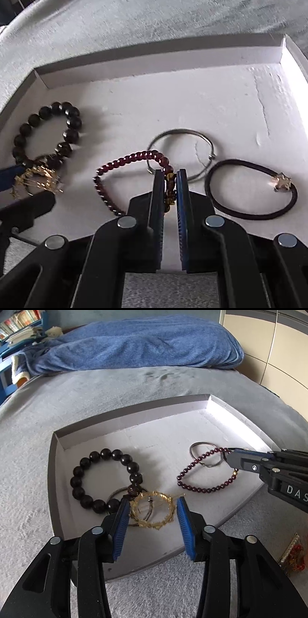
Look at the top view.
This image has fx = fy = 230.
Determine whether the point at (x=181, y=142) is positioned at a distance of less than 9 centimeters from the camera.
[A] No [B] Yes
[A]
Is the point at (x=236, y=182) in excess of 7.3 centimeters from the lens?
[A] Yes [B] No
[A]
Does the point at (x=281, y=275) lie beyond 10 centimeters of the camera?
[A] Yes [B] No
[B]
